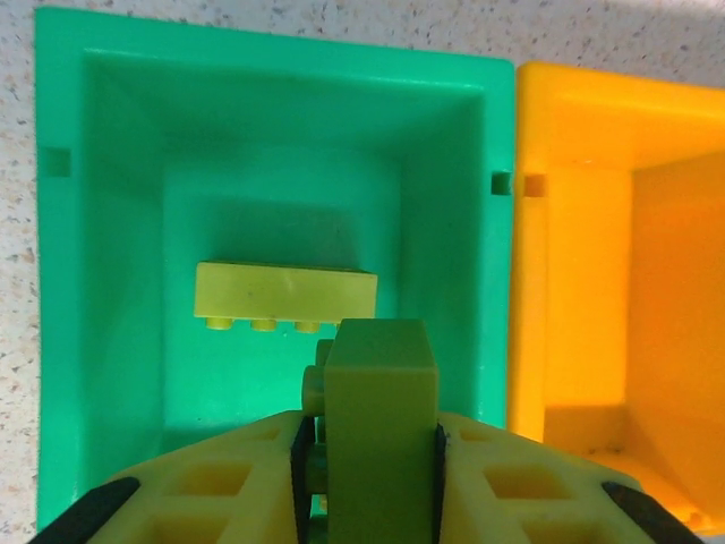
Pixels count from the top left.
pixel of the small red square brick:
No small red square brick visible
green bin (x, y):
(103, 227)
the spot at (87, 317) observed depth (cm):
11
